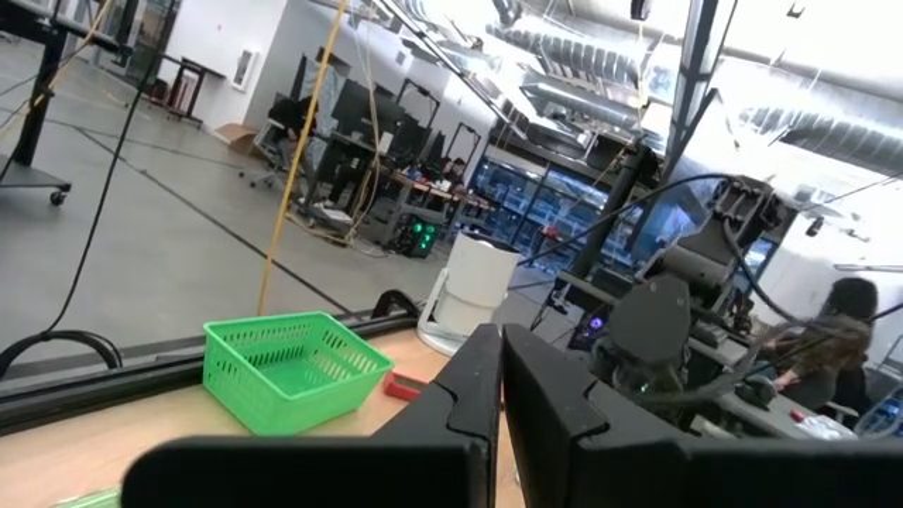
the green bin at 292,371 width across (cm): 16.9
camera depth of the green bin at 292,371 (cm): 47.0
